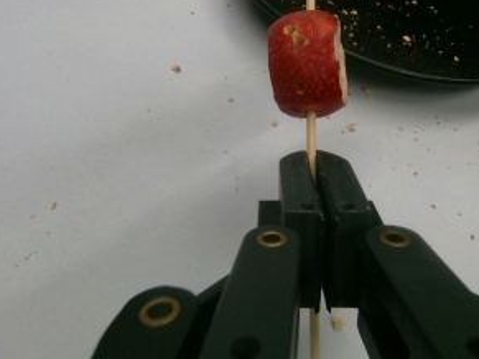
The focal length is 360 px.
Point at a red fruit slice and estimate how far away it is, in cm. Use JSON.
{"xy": [305, 50], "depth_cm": 8.5}
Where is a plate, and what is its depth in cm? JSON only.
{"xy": [448, 23], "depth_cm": 22.2}
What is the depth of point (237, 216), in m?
0.136
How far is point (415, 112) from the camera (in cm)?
18.5
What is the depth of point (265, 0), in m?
0.180
